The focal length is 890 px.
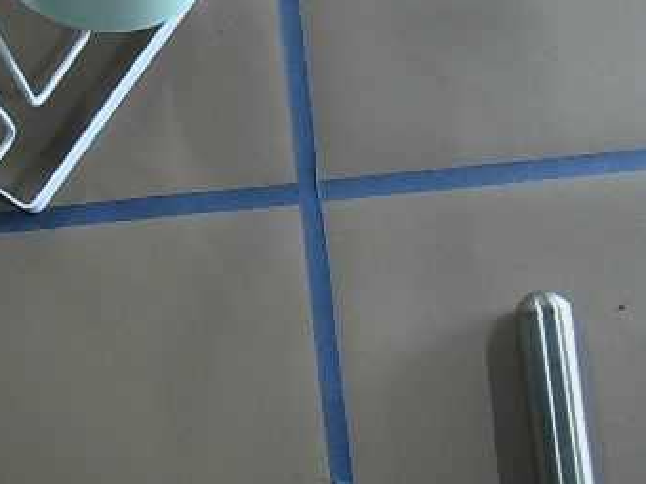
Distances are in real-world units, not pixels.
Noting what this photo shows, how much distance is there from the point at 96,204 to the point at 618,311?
24.2 cm

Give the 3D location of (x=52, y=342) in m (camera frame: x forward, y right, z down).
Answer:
(0.383, -0.119, 0.044)

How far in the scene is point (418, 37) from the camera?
1.383 feet

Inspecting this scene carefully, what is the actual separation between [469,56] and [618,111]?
74mm

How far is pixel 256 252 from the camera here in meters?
0.399

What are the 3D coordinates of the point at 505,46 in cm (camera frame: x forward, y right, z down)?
(42.6, 8.5, -9.1)

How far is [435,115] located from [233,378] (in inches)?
5.99

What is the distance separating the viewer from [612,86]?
42.8 cm

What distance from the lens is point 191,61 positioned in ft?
1.339

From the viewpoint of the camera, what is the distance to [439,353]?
401 mm

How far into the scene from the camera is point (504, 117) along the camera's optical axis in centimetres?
42.0

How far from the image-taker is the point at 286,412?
389 millimetres

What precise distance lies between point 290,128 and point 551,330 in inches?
5.77

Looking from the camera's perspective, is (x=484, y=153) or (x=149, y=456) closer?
(x=149, y=456)

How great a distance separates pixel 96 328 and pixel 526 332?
7.47 inches

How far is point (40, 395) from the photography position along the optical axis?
0.379 m

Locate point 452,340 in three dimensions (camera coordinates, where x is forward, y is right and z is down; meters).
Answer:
(0.402, 0.058, 0.044)

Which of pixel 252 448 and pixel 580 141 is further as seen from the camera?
pixel 580 141

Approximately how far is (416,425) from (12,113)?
0.229 m

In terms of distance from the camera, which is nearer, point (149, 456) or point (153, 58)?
point (149, 456)

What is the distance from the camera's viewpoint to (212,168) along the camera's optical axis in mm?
402
